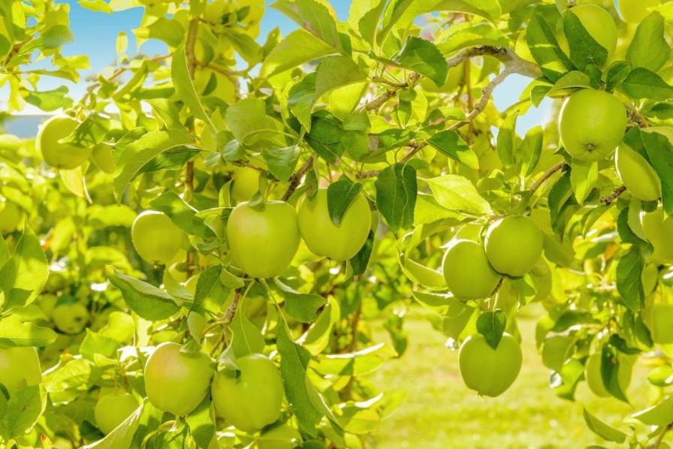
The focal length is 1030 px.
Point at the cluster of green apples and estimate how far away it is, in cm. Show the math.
Location: (481, 283)
Edges: (481, 394), (499, 218)
Size in the image = √((499 − 481)² + (394 − 218)²) = 177 px
Real size ≈ 19.4 cm
Distance = focal length × real size ÷ size in the image = 1030 × 19.4 ÷ 177 = 112.9 cm
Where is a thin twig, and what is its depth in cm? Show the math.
Location: (297, 178)
Edges: (283, 200), (312, 156)
Size in the image = √((312 − 283)² + (200 − 156)²) = 53 px
Real size ≈ 5.1 cm
Distance = focal length × real size ÷ size in the image = 1030 × 5.1 ÷ 53 = 99.1 cm
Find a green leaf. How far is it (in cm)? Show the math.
Location: (299, 383)
Edges: (281, 324), (315, 434)
Size in the image = √((315 − 281)² + (434 − 324)²) = 115 px
Real size ≈ 11.2 cm
Distance = focal length × real size ÷ size in the image = 1030 × 11.2 ÷ 115 = 100.3 cm
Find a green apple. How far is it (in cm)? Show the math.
Location: (263, 238)
Edges: (255, 277), (270, 201)
Size in the image = √((270 − 255)² + (277 − 201)²) = 77 px
Real size ≈ 7.1 cm
Distance = focal length × real size ÷ size in the image = 1030 × 7.1 ÷ 77 = 95.0 cm
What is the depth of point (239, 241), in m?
0.941
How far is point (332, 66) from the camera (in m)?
0.899
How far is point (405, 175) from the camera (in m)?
0.974
